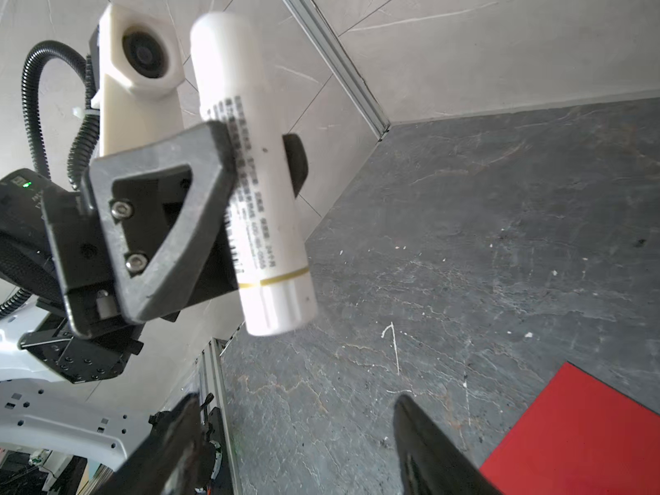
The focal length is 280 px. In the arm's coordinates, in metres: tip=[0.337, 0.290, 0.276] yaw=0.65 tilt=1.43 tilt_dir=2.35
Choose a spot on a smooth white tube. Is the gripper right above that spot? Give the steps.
Smooth white tube: pixel (261, 223)
Going straight down, the gripper lands: below the picture
Offset right in the picture ≈ 0.028 m
Offset up in the picture ≈ 0.025 m
Picture right, in the arm's axes = (cos(yaw), sin(yaw)) = (cos(0.65), sin(0.65)) = (0.796, 0.605)
Picture up, in the arm's axes = (-sin(yaw), cos(yaw)) = (-0.605, 0.796)
Move = offset right × picture right + offset up × picture up = 0.028 × (0.796, 0.605) + 0.025 × (-0.605, 0.796) = (0.007, 0.037) m
Target = tip + move = (0.337, 0.290) + (0.007, 0.037) = (0.344, 0.327) m
Length of the move = √(0.007² + 0.037²) = 0.038 m
Lined up (within 0.02 m)? 0.038 ≥ 0.02, so no
